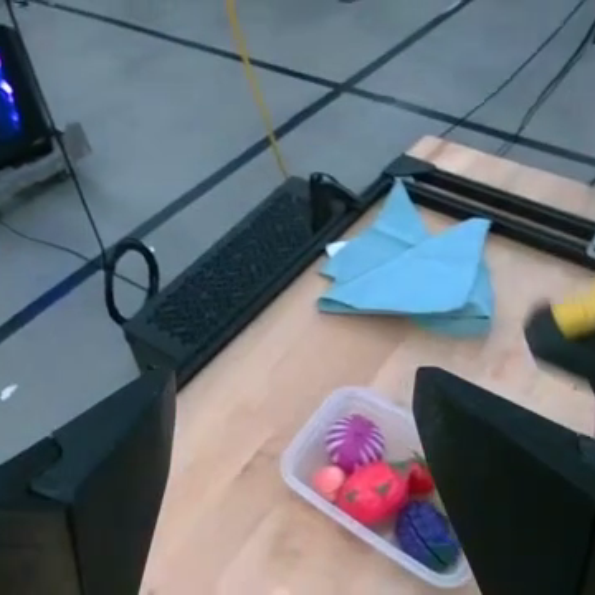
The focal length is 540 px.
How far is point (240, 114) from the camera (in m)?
2.751
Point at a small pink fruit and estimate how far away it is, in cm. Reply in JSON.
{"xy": [329, 478], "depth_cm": 48.6}
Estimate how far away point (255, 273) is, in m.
1.117
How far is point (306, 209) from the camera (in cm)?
125.0
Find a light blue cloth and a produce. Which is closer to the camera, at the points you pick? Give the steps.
Light blue cloth: pixel (405, 271), depth ~ 67.0 cm
Produce: pixel (354, 443), depth ~ 49.2 cm
Comparison: 49.2 < 67.0
Closer to the camera: produce
